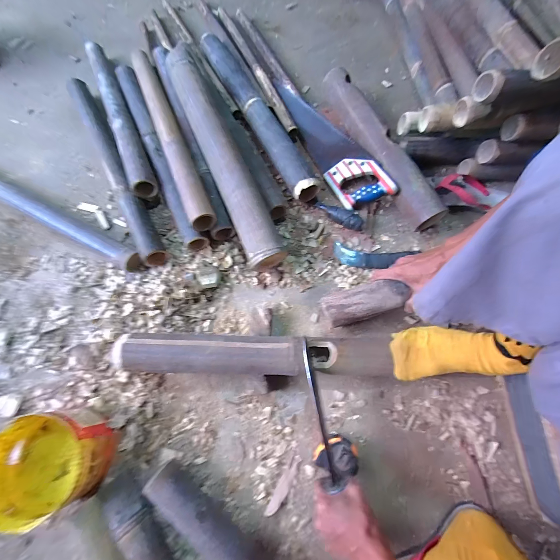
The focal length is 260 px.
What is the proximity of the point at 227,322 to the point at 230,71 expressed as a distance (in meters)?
0.698

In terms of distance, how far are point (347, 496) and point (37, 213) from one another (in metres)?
0.818

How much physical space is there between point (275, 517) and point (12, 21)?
167.2 centimetres

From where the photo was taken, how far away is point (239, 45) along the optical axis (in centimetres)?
84.5

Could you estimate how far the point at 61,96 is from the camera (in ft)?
2.616

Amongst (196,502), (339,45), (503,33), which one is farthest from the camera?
(339,45)

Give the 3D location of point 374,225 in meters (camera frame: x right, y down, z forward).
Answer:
(0.227, -0.131, 0.627)

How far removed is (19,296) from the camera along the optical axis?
1.875ft

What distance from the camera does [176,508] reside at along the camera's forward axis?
0.406m

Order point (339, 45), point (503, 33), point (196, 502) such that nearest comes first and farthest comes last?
point (196, 502) → point (503, 33) → point (339, 45)

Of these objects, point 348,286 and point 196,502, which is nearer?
point 196,502

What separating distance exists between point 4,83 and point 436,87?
124.7 centimetres

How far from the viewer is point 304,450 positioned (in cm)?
47.6

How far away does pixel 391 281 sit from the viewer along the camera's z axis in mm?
482

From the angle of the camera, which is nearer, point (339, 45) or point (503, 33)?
point (503, 33)

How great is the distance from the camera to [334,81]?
2.274 ft

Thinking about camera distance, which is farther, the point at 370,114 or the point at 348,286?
the point at 370,114

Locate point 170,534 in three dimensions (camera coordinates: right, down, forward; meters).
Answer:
(-0.180, 0.420, 0.440)

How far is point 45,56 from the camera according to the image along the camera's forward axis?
865 millimetres

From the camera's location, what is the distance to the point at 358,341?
18.61 inches

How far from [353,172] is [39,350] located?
771mm

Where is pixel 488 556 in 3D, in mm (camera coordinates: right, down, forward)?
(277, 367, 348)

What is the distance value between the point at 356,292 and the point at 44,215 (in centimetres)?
69.8
